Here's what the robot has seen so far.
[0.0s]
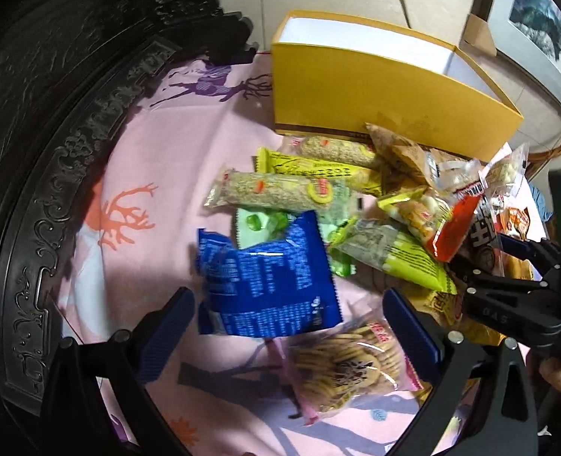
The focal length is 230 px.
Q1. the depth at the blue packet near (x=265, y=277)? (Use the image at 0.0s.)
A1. 5.5 inches.

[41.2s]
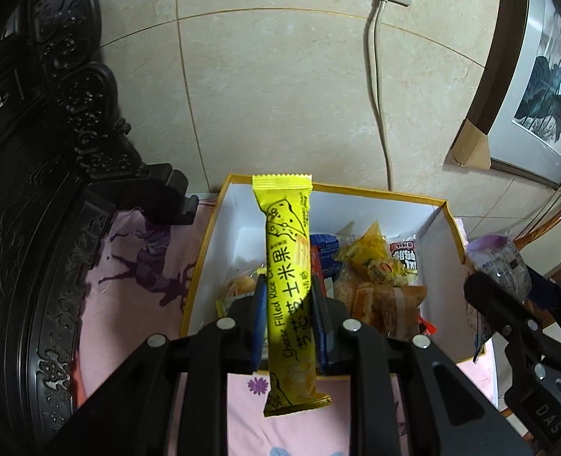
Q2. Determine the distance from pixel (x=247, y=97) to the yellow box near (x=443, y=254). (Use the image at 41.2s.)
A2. 14.3 inches.

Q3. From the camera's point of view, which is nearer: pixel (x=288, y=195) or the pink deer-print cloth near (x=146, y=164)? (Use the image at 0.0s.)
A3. Pixel (x=288, y=195).

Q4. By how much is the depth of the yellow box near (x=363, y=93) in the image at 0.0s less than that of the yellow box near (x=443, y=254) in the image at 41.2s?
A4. 3.1 inches.

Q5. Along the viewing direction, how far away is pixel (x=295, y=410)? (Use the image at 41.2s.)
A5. 3.4 inches.

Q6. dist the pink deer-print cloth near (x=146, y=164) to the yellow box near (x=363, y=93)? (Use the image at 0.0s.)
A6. 10.8 inches.

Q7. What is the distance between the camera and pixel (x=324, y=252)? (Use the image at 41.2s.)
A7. 12.5 inches.

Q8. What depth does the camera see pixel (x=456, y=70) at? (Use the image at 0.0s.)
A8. 10.0 inches.

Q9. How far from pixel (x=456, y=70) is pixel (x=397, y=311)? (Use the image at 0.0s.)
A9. 18.0 inches.

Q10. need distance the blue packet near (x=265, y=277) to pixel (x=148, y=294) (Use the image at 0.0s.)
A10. 5.1 inches.

